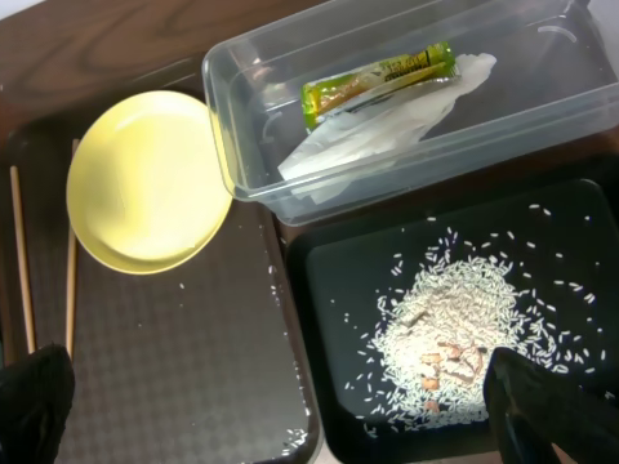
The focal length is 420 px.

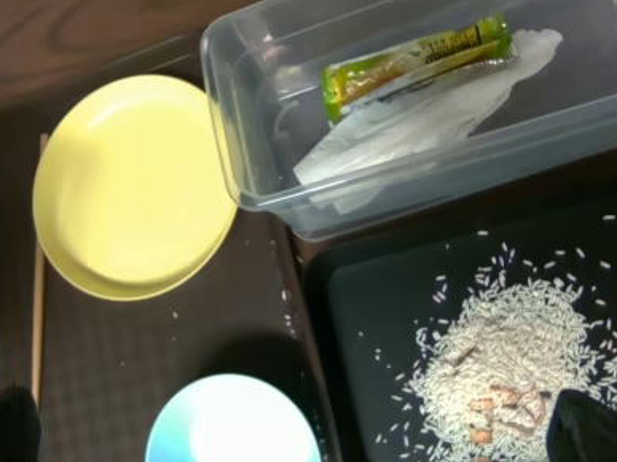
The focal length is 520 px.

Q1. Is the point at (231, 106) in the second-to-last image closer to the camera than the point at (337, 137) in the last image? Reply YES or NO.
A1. YES

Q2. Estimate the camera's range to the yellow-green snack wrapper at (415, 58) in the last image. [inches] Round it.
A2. 15

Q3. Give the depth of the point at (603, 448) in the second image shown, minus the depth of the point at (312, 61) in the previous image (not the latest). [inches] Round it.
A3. -12

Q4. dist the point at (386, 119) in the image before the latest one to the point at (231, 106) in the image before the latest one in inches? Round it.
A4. 5

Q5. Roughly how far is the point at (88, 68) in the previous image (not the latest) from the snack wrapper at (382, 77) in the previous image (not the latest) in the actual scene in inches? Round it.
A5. 13

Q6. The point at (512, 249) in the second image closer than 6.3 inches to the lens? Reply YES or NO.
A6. NO

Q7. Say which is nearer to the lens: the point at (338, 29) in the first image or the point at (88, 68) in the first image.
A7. point at (338, 29) in the first image

